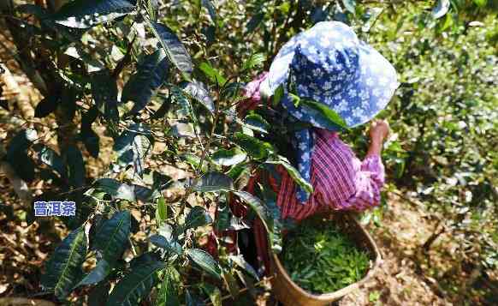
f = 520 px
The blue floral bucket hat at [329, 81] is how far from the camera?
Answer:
about 1.429 metres
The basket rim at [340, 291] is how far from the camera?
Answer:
about 1.714 metres
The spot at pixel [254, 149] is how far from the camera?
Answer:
about 1.214 metres
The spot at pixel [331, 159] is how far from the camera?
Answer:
about 1.574 metres
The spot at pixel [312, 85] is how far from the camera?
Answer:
about 1.440 metres
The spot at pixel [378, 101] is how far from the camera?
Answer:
about 1.572 metres
